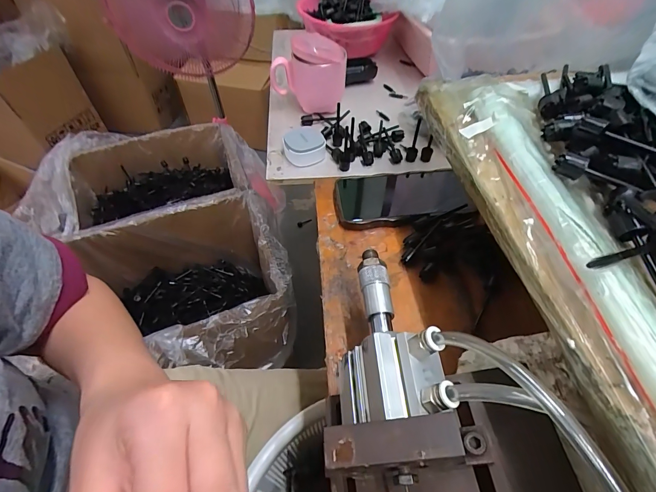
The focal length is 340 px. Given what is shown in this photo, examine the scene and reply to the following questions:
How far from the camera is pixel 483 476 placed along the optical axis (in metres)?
0.210

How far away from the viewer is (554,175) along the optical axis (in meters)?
0.224

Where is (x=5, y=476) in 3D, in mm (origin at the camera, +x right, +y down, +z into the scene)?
(-183, 131, 195)

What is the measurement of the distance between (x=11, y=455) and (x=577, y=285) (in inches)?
12.95

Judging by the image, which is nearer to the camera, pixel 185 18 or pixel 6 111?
pixel 185 18

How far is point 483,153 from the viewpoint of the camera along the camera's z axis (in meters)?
0.259

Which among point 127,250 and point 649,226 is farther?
point 127,250

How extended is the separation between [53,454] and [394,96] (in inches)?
23.89

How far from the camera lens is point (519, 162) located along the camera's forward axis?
0.768 feet

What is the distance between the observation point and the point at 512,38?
0.495 metres

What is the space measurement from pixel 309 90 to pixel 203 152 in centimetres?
56.4

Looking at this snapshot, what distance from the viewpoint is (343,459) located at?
17.7 cm

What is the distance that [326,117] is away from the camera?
528mm

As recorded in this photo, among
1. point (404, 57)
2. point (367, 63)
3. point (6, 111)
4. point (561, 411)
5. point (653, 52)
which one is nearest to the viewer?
point (561, 411)

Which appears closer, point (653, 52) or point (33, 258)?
point (653, 52)

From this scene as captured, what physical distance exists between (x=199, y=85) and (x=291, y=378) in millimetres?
1292

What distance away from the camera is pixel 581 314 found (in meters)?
0.171

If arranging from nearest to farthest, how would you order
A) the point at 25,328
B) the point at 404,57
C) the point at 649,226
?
the point at 649,226
the point at 25,328
the point at 404,57

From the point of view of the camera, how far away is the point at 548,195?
0.209 m

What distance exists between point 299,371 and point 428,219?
0.314 m

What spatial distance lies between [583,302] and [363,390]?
0.132 m

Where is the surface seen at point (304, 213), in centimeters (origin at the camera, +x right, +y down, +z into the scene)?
(-9.1, -12.6, 134.6)

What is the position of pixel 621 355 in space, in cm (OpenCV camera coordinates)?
(13.2, 4.9, 15.4)
